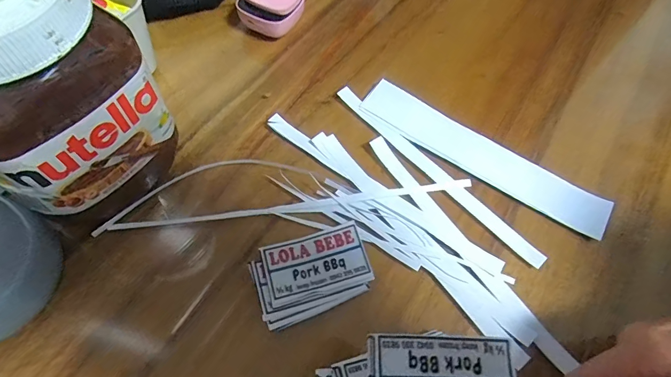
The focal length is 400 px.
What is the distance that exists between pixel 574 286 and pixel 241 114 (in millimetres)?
298

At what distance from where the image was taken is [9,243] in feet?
0.722

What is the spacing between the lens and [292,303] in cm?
26.5

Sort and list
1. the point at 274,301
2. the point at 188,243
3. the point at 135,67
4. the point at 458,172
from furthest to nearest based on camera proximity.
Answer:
the point at 458,172 > the point at 188,243 > the point at 274,301 > the point at 135,67

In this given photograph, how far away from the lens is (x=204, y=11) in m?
0.399

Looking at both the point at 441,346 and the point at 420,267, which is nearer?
the point at 441,346

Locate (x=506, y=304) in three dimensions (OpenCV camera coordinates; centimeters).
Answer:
(12.0, 8.1, 27.6)

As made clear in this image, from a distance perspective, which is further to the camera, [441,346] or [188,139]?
[188,139]

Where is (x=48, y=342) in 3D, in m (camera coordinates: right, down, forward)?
(-0.182, 0.097, 0.251)

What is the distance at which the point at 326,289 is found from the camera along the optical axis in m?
0.271

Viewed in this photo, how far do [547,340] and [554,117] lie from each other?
19.6cm

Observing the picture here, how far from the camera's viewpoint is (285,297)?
26.5 cm

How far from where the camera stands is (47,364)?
245 mm

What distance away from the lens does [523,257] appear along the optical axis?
298 mm

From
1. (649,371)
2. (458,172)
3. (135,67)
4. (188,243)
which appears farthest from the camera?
(458,172)

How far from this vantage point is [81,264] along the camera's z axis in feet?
0.903

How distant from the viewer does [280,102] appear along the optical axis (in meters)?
0.354

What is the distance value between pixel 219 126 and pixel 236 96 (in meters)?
0.035

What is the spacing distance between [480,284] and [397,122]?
0.496 ft

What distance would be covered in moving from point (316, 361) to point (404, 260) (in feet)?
0.302

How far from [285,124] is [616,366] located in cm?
27.3

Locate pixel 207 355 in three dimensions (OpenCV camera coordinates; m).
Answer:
(-0.083, 0.108, 0.256)

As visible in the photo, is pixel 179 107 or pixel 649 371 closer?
pixel 649 371
